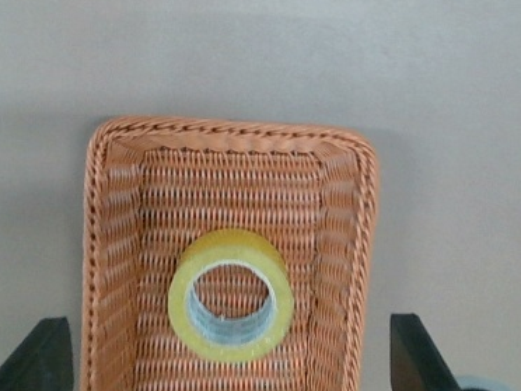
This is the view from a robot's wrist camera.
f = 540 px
Width-wise, the tape comes in at 10.9 centimetres.
The picture puts the tape at a depth of 49.6 centimetres.
